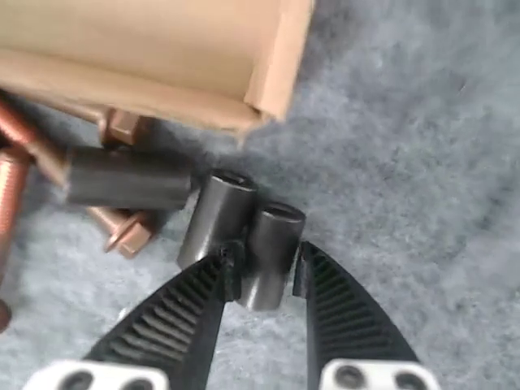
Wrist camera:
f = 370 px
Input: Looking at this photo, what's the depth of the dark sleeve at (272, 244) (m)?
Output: 0.115
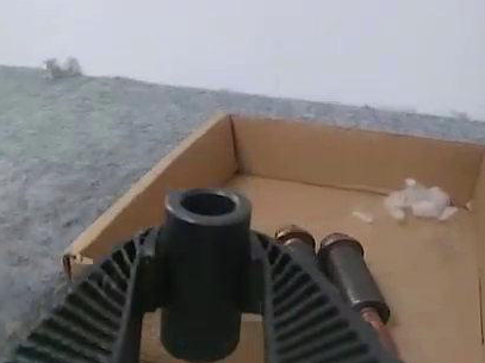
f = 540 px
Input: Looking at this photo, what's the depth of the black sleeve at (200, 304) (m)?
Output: 0.111
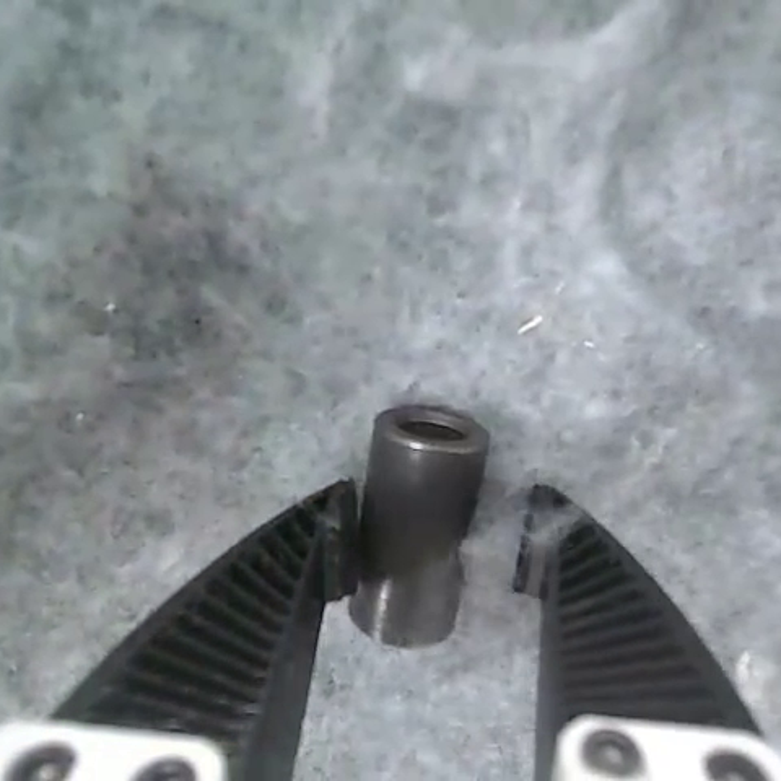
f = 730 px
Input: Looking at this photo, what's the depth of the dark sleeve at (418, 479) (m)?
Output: 0.110
